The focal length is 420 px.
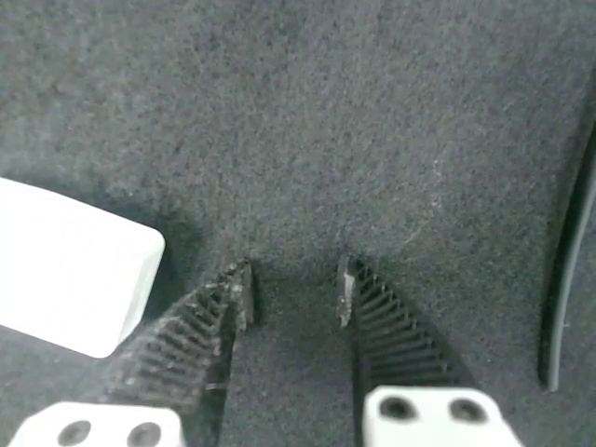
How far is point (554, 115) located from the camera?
0.115m

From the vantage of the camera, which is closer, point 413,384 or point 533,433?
point 413,384

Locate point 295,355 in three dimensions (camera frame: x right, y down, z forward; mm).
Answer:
(1, 42, 129)

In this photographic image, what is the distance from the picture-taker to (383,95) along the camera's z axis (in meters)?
0.112

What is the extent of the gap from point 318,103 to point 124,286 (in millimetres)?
67

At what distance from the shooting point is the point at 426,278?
0.125m

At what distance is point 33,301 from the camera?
0.328 feet

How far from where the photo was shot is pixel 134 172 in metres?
0.114

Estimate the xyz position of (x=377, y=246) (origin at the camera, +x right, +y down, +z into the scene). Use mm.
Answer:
(24, 8, 122)

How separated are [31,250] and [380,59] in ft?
0.320

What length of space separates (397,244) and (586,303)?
0.061 metres

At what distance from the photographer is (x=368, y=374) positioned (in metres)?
0.082

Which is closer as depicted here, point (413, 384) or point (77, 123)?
point (413, 384)

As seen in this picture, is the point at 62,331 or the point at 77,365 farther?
the point at 77,365

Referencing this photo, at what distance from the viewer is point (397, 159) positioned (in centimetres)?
11.6

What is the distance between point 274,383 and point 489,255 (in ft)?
0.246

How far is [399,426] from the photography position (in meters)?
0.069

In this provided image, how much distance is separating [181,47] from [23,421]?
0.123m

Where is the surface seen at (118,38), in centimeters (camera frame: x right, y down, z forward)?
(-4.4, -4.5, 10.7)

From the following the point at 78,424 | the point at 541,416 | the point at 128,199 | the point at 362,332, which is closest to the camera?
the point at 78,424

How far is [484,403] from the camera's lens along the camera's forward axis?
0.073m

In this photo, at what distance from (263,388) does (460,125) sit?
0.097 m

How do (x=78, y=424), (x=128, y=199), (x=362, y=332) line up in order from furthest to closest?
(x=128, y=199)
(x=362, y=332)
(x=78, y=424)
